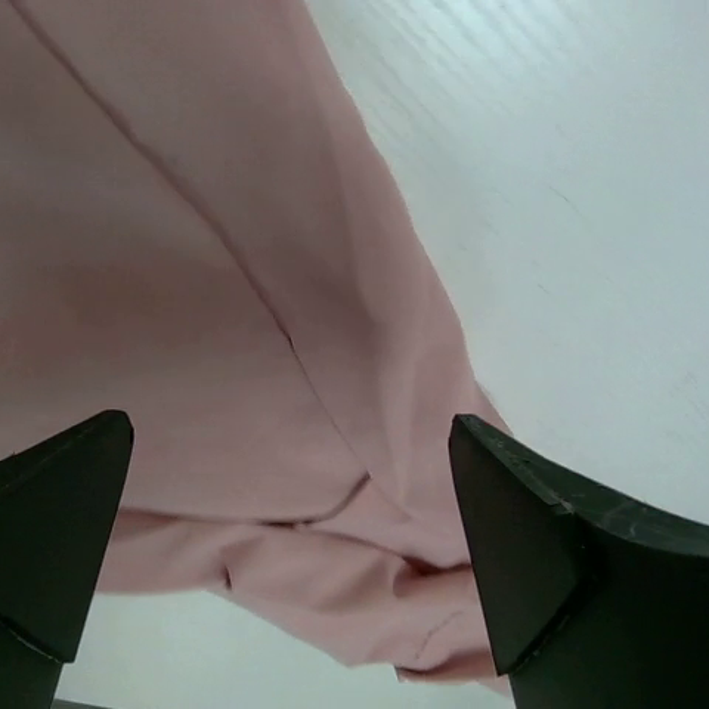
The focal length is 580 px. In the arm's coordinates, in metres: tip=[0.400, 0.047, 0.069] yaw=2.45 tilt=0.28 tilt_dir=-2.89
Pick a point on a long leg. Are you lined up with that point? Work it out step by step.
Long leg: pixel (333, 578)
Going straight down, the gripper lands at: (265, 310)
Offset right in the image ≈ 0.022 m
Offset up in the image ≈ -0.133 m
Image right, in the arm's axes = (cos(yaw), sin(yaw)) = (cos(2.45), sin(2.45)) = (-0.770, 0.638)
Image up, in the arm's axes = (-sin(yaw), cos(yaw)) = (-0.638, -0.770)
Move = offset right * image right + offset up * image up = 0.022 * (-0.770, 0.638) + (-0.133) * (-0.638, -0.770) = (0.068, 0.116) m
Target = tip + move = (0.400, 0.047) + (0.068, 0.116) = (0.468, 0.163) m
Distance to move = sqrt(0.068^2 + 0.116^2) = 0.134 m
Lined up (within 0.02 m)? 0.134 >= 0.02, so no
